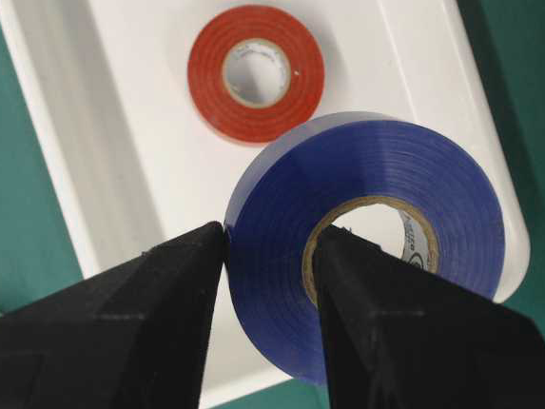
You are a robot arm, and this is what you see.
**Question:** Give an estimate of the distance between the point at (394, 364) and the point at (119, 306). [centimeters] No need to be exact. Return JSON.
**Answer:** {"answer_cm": 4}

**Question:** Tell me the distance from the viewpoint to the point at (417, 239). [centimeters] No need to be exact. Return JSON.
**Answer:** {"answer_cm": 16}

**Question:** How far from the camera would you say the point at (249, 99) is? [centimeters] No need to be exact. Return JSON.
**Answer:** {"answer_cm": 34}

